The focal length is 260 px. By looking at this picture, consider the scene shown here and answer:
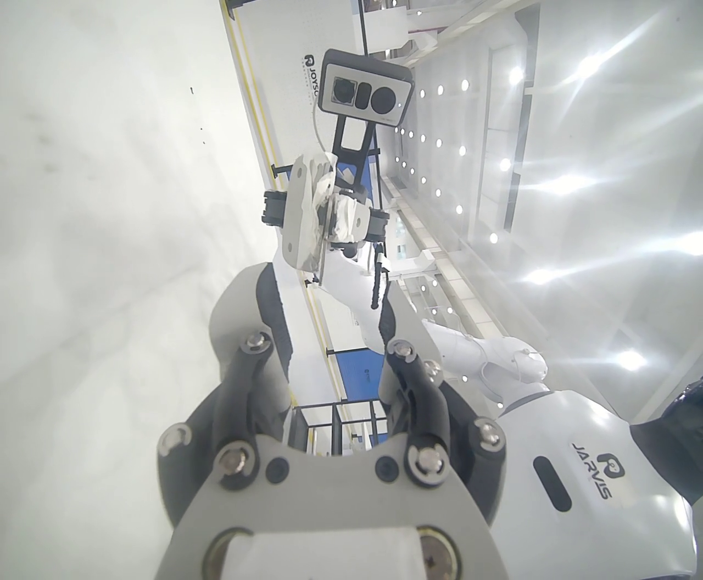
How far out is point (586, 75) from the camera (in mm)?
2814

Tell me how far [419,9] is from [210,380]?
18.649ft

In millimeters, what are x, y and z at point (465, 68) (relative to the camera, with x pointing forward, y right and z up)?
(4520, 2249, 4016)

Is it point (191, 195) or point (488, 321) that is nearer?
point (191, 195)

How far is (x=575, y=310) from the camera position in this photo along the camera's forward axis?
385.3cm

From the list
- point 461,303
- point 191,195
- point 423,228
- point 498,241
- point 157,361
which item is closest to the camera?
point 157,361

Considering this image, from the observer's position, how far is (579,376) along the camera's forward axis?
3988 millimetres

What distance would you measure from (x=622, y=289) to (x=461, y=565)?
4.865 metres

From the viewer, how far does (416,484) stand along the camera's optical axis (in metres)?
0.057

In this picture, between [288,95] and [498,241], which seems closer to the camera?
[288,95]

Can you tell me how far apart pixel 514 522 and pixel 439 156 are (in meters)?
6.865

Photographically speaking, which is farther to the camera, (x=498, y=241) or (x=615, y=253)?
(x=498, y=241)

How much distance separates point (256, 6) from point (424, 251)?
207.03 inches

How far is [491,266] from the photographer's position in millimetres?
5275

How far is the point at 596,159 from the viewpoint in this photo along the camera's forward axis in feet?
9.989

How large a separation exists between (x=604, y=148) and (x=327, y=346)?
458.0 cm

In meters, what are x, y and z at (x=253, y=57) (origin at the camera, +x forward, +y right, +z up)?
(2.308, -0.814, 2.139)

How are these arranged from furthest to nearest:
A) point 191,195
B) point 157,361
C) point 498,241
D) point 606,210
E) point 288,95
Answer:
point 498,241
point 606,210
point 288,95
point 191,195
point 157,361

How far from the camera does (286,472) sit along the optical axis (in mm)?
60

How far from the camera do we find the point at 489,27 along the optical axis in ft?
12.456

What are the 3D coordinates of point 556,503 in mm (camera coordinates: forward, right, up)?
(318, 284, -284)

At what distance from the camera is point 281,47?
2.255 metres

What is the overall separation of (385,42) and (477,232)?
3736mm
